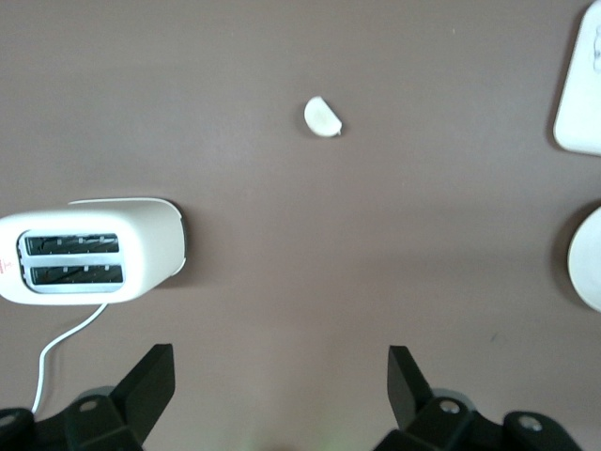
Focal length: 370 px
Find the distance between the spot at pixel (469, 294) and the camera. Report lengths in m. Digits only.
0.623
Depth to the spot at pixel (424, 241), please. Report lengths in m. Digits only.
0.610
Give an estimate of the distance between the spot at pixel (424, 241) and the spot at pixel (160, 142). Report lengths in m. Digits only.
0.471
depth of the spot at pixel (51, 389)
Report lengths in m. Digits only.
0.688
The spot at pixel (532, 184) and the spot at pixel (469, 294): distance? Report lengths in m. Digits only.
0.208
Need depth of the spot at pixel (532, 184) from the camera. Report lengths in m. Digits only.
0.588
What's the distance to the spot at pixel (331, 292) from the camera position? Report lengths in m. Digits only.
0.632
